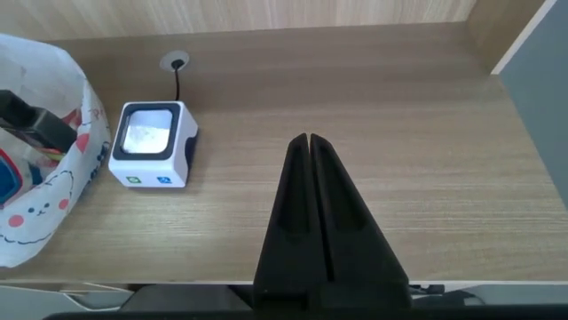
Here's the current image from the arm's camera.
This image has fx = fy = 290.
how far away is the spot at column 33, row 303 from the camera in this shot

Looks like 952 mm.

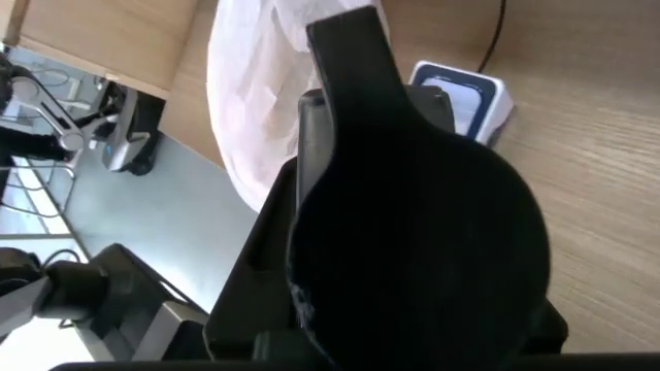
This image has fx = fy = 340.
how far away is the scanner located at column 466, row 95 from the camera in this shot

Looks like 349 mm.

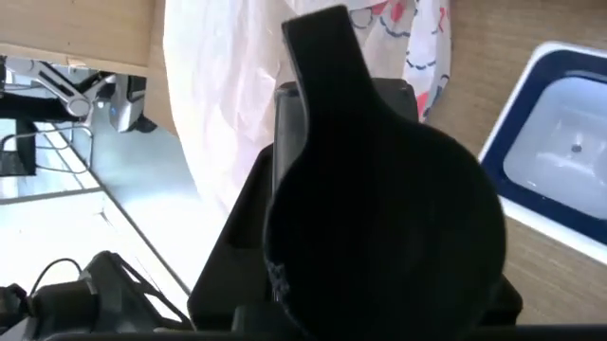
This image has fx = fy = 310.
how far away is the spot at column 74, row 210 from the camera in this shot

Looks like 2393 mm.

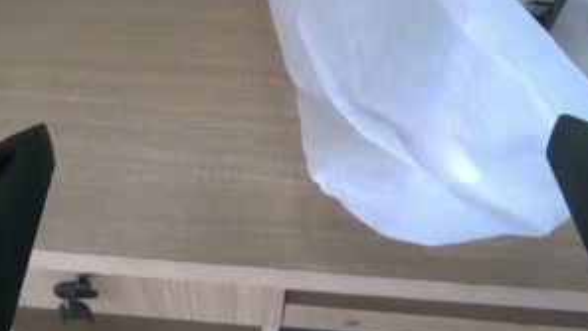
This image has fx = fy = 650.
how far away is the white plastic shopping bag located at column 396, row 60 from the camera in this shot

Looks like 359 mm.

